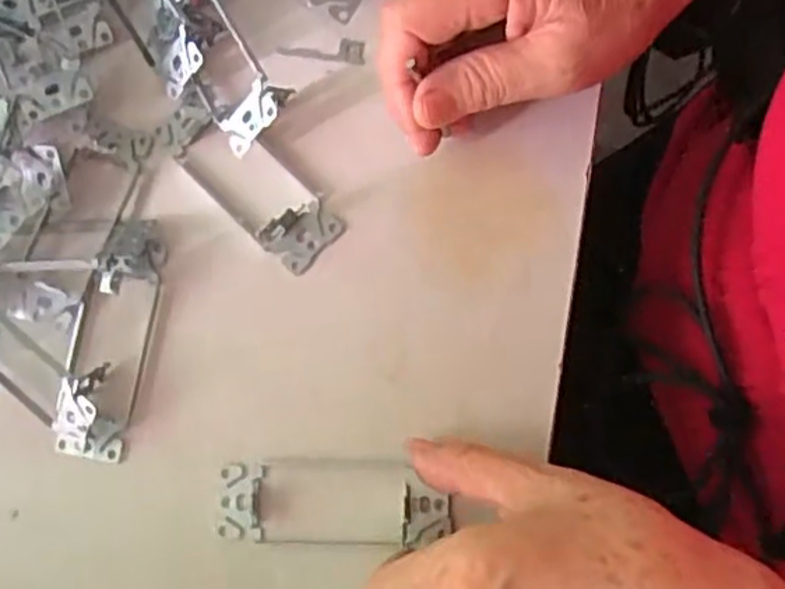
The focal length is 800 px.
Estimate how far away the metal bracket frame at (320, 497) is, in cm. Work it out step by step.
Endpoints: (219, 497), (452, 506)
Physical size ~ 10.4 cm
Apparent size = sqrt((452 - 219)**2 + (506 - 497)**2) = 233 px
Depth = focal length * physical size / apparent size = 800 * 10.4 / 233 = 35.7 cm
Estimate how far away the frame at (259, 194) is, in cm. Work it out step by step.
Endpoints: (183, 97), (333, 242)
Physical size ~ 10.0 cm
Apparent size = sqrt((333 - 183)**2 + (242 - 97)**2) = 209 px
Depth = focal length * physical size / apparent size = 800 * 10.0 / 209 = 38.3 cm
